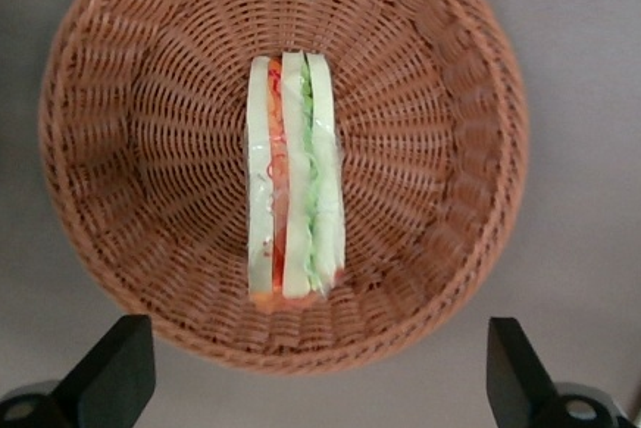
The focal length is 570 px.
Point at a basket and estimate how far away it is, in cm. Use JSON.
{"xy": [143, 3], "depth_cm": 34.8}
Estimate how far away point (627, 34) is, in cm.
37.0
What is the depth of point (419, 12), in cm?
35.0
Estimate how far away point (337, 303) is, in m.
0.387
